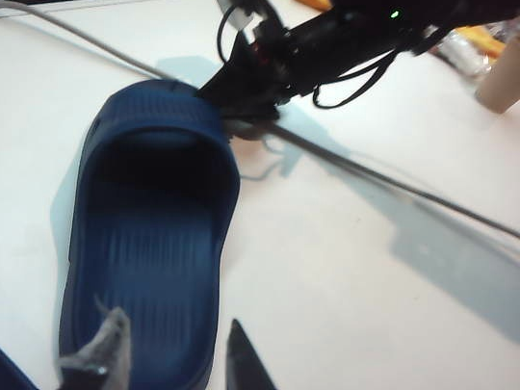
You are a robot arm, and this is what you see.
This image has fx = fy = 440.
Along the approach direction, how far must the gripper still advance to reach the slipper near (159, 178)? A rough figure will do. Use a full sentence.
Projected onto the approach axis, the distance from the fingertips to the slipper near (159, 178) comes to 211 mm.
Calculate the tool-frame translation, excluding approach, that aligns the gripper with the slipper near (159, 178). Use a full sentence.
The sideways and vertical offset from the gripper's axis to the slipper near (159, 178) is 38 mm left and 89 mm down.
